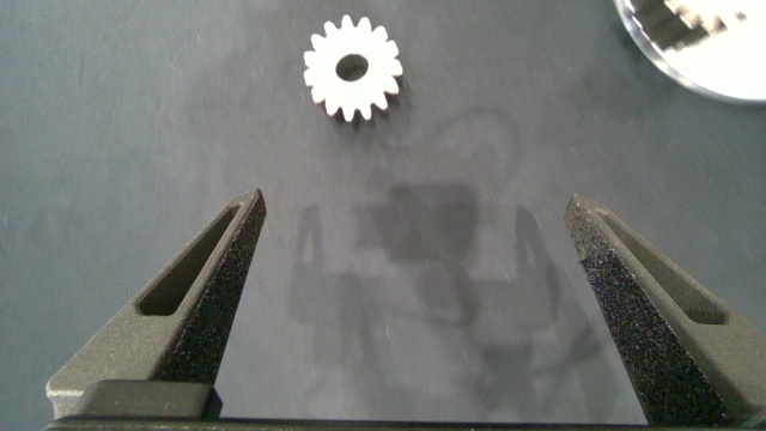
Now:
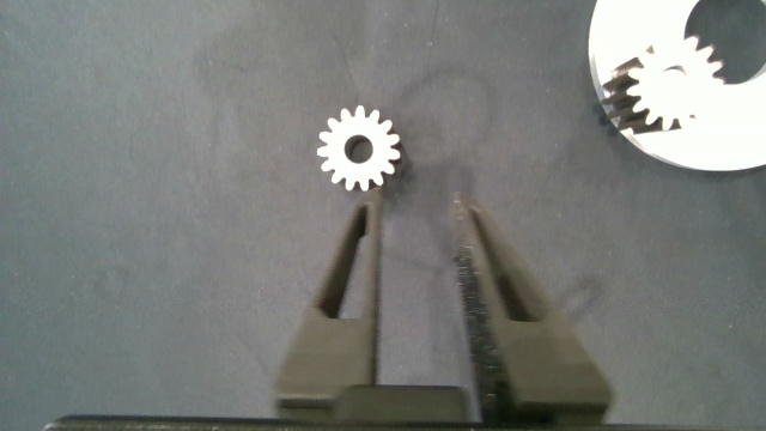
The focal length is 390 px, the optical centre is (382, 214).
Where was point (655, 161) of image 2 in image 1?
[686, 90]
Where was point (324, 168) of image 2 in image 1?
[303, 84]
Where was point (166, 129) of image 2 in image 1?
[124, 49]
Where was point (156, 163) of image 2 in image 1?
[110, 87]
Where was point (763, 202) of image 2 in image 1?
out of view
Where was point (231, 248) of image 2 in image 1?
[193, 187]
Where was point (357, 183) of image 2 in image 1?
[341, 108]
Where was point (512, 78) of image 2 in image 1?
out of view
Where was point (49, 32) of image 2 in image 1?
out of view
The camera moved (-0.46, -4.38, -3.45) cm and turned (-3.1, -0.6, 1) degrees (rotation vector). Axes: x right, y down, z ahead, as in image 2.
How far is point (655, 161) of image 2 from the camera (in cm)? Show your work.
Match in image 1: (686, 90)
Lens distortion: small
With the camera's turn undone = (686, 90) rotated by (3.1, 0.6, -1) degrees = (696, 60)
Shift in y = 60 - 161 = -101 px
Pixels from centre = 60 - 214 = -154 px
Depth = (focal length · move down - pixels from centre · move ahead) / shift = (390 · (-4.38) - (-154) · (-3.45)) / (-101) = (-1708.2 - 531.3) / (-101) = -2239.5 / (-101) = 22.2 cm
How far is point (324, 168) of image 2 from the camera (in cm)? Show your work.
Match in image 1: (303, 84)
Lens distortion: small
With the camera's turn undone = (303, 84) rotated by (3.1, 0.6, -1) degrees = (303, 62)
Shift in y = 62 - 168 = -106 px
Pixels from centre = 62 - 214 = -152 px
Depth = (focal length · move down - pixels from centre · move ahead) / shift = (390 · (-4.38) - (-152) · (-3.45)) / (-106) = (-1708.2 - 524.4) / (-106) = -2232.6 / (-106) = 21.1 cm
